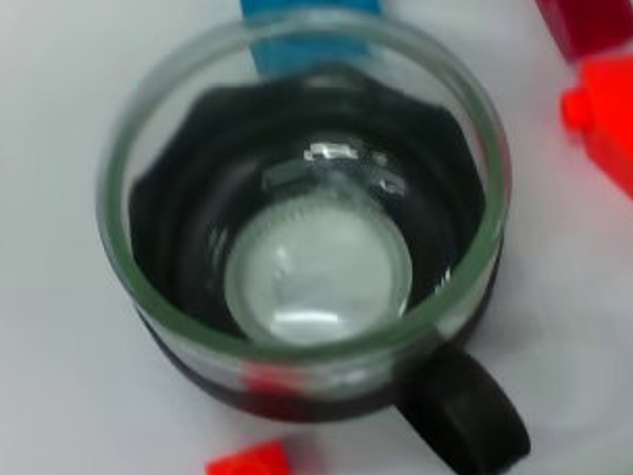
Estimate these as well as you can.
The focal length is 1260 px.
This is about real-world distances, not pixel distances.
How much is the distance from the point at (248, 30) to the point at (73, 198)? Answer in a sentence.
It comes to 62 mm.
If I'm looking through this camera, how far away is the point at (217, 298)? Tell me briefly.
273 mm.
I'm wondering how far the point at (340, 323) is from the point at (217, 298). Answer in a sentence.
It's about 27 mm.
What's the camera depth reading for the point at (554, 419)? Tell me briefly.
About 260 mm.
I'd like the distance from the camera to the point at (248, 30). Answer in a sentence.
Its depth is about 262 mm.
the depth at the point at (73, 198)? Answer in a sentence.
Its depth is about 291 mm.
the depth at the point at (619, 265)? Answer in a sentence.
I'd estimate 274 mm.
